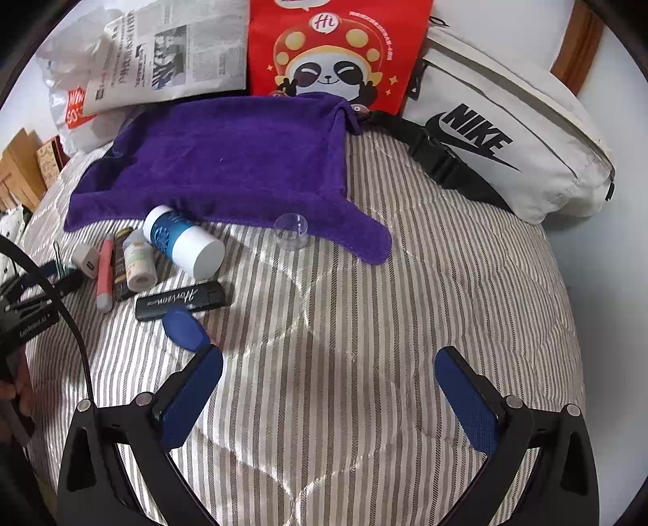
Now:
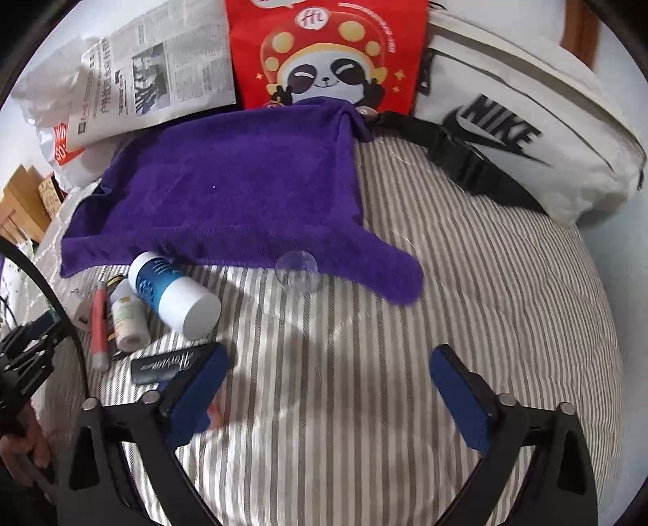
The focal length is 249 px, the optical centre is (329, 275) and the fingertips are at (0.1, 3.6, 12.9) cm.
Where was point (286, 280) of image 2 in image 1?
[280, 237]
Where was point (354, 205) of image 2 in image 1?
[342, 183]
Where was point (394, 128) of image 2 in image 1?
[382, 126]
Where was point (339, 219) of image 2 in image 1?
[329, 191]
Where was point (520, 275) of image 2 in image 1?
[478, 255]
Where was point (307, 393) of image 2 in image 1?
[291, 328]
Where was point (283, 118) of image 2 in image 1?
[287, 107]
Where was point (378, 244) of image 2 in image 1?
[358, 214]
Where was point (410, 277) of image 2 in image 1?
[381, 243]
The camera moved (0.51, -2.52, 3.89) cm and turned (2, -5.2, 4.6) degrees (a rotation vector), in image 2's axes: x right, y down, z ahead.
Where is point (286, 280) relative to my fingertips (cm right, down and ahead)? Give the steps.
In image 1: (280, 237)
Lens distortion: small
Without the rotation = (280, 237) rotated by (-2, 5.2, -4.6) degrees = (301, 249)
Disparity in y = 249 − 280 = -31 px
Pixels from centre = 249 − 275 = -26 px
Depth = (focal length × move down − pixels from centre × move ahead) / disparity = (249 × (-2.52) − (-26) × 3.89) / (-31) = (-627.48 − (-101.14)) / (-31) = -526.34 / (-31) = 17.0 cm
Right of the camera = (x − centre x) × depth / focal length = (286 − 329) × 17.0 / 249 = -2.9 cm
Down from the camera = (y − centre y) × depth / focal length = (280 − 275) × 17.0 / 249 = 0.3 cm
Offset = (right, down, depth) − fingertips = (-2.9, 0.3, 17.0) − (0.1, 3.6, 12.9) = (-3.0, -3.3, 4.1) cm
Between the fingers? no
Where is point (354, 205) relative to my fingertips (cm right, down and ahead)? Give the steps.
In image 1: (342, 183)
Lens distortion: too large to triangulate
Depth ≈ 16.0 cm
Right of the camera = (x − centre x) × depth / focal length = (354 − 329) × 16.0 / 249 = 1.6 cm
Down from the camera = (y − centre y) × depth / focal length = (205 − 275) × 16.0 / 249 = -4.5 cm
Offset = (right, down, depth) − fingertips = (1.6, -4.5, 16.0) − (0.1, 3.6, 12.9) = (1.5, -8.1, 3.1) cm
Between the fingers? no
